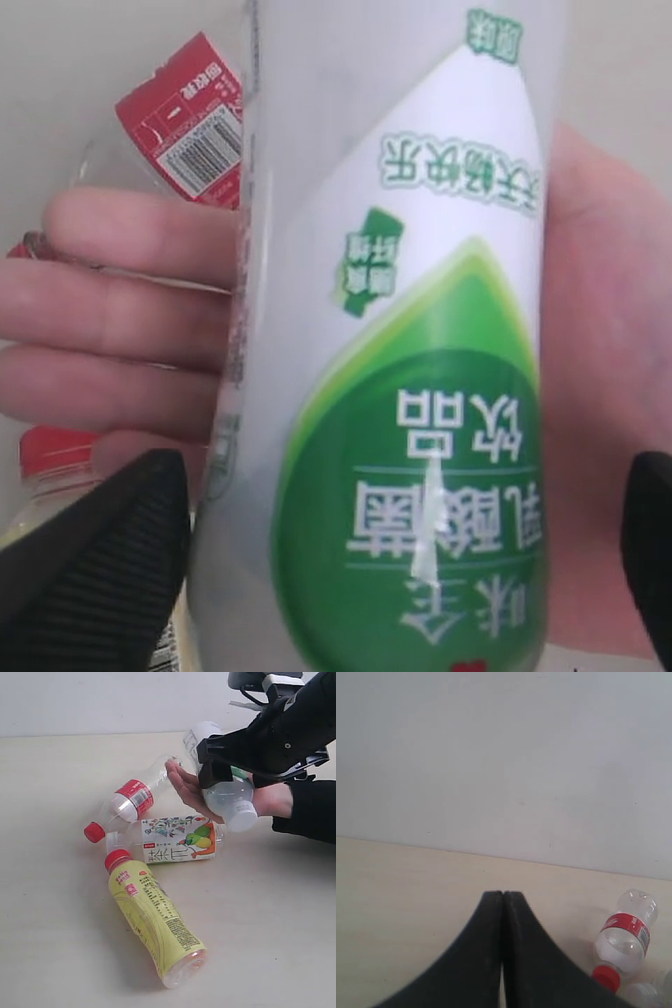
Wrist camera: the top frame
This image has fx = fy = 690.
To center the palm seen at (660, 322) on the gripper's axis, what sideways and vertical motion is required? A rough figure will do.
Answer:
Roughly 46 mm to the right and 27 mm up.
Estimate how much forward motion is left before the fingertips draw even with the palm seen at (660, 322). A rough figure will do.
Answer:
Roughly 17 mm ahead of the tips.
